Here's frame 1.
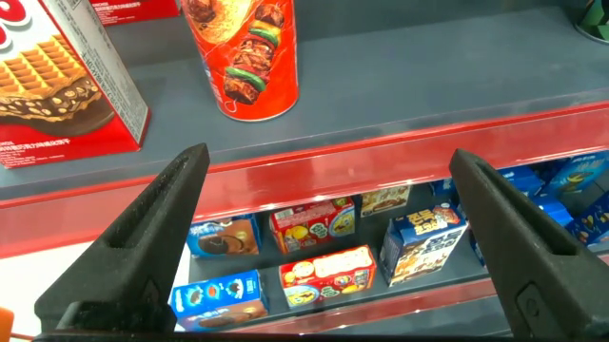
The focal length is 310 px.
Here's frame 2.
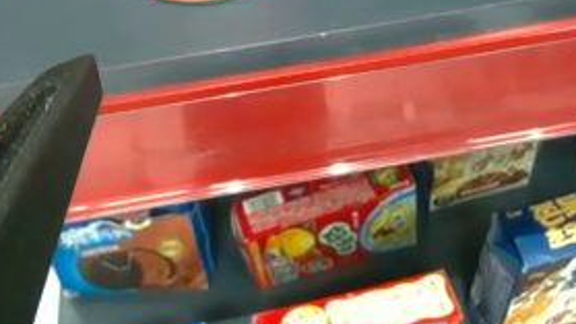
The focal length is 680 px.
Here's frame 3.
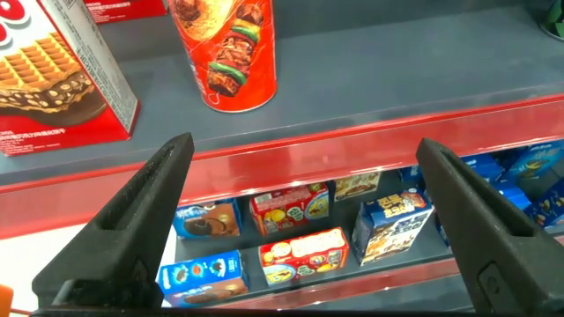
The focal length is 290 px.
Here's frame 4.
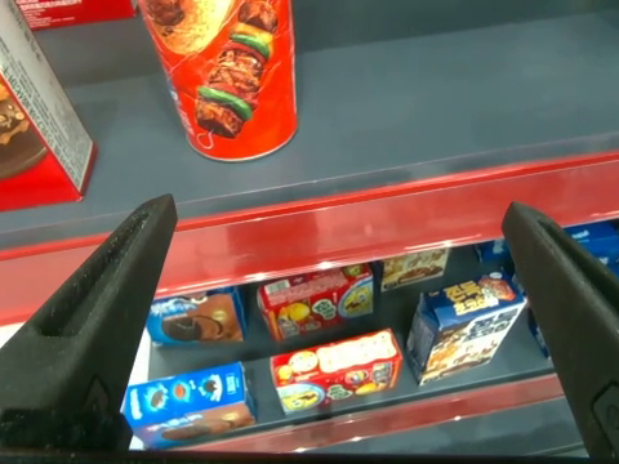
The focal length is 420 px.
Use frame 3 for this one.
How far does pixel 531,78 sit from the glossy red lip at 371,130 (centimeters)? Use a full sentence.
As the crow flies, the glossy red lip at 371,130 to pixel 531,78 is 16 cm.
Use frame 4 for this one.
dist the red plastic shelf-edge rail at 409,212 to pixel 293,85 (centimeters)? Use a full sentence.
The estimated distance from pixel 293,85 to the red plastic shelf-edge rail at 409,212 is 9 cm.
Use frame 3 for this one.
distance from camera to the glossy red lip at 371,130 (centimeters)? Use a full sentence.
Relative to the camera, the glossy red lip at 371,130 sits at a depth of 21 cm.
